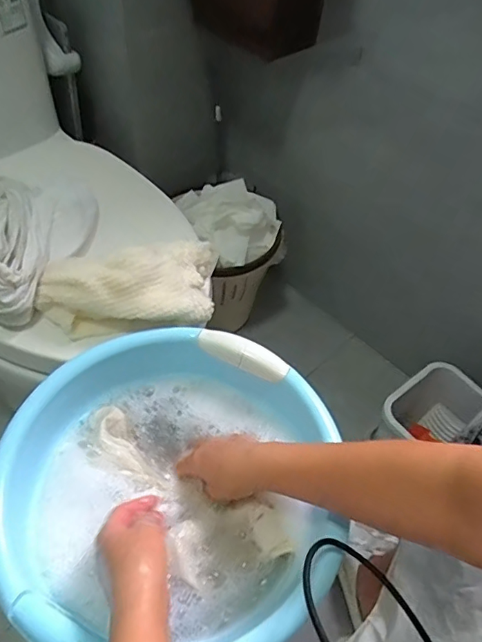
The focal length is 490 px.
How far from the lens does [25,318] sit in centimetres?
59.2

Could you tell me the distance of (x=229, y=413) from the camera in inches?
23.46

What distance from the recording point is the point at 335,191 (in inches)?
42.75

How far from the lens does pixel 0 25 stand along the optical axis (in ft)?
2.448

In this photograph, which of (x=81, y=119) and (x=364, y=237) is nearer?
(x=81, y=119)

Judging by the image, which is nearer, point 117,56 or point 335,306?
point 117,56

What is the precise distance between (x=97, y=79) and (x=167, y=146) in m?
0.179

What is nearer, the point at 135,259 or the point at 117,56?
the point at 135,259

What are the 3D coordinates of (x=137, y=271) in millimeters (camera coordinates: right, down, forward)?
(-121, -58, 576)

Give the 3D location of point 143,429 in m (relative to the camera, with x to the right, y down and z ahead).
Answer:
(-0.114, 0.127, 0.578)

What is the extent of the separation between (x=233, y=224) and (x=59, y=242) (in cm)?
38.7

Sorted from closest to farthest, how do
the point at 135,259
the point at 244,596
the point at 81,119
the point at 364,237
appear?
1. the point at 244,596
2. the point at 135,259
3. the point at 81,119
4. the point at 364,237

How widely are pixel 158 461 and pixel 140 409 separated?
0.067 m

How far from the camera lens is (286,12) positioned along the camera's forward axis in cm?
78.4

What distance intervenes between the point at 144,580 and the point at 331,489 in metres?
0.162

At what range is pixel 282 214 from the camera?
1155 millimetres

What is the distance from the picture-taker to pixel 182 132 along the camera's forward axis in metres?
1.003

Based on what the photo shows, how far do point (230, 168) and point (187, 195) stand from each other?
183mm

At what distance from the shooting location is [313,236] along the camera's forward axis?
1.151m

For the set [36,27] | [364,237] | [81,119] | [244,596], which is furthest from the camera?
[364,237]

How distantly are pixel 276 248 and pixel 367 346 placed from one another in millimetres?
361

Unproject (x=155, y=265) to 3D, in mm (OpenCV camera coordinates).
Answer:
(-102, -66, 585)

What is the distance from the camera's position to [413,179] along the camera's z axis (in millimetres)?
1075
